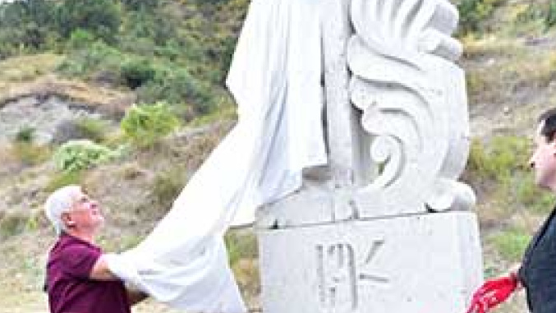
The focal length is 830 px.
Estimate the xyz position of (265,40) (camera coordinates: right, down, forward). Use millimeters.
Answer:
(-49, -448, 3225)

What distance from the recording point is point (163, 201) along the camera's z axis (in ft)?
49.4

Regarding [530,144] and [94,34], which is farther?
[94,34]

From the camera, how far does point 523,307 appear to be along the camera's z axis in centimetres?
861

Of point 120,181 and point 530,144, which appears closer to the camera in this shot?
point 530,144

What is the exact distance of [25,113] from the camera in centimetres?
2781

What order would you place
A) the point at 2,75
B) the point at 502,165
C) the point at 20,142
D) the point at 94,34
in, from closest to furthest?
1. the point at 502,165
2. the point at 20,142
3. the point at 2,75
4. the point at 94,34

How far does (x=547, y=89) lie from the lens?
1544 centimetres

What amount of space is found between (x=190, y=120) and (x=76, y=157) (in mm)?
8698

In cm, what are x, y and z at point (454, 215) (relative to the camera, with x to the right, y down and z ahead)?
(55, 19, 264)

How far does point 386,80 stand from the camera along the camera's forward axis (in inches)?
113

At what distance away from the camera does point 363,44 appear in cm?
299

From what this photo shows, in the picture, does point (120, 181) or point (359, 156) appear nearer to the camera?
point (359, 156)

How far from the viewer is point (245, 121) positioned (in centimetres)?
314

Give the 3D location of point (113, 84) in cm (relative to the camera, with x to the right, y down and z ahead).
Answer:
(-637, -281, 3195)

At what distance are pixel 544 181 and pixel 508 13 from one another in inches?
1175

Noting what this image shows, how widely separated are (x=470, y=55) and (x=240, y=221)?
657 inches

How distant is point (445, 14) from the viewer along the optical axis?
2875 millimetres

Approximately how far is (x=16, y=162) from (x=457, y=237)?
21285 millimetres

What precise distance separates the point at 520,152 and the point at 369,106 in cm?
1027

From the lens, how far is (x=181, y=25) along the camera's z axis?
42.5 metres

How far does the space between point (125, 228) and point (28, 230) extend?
233 cm

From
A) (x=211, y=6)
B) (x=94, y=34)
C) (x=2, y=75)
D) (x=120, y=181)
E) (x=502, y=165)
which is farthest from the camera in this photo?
(x=211, y=6)
